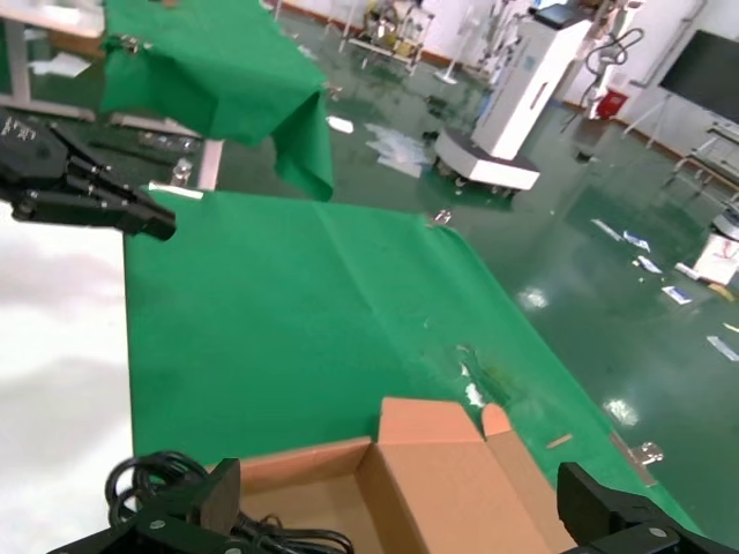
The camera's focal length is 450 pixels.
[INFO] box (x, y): (450, 486)
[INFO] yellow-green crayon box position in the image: No yellow-green crayon box in view
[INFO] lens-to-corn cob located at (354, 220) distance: Can't see any corn cob
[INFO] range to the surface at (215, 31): 1.32 m
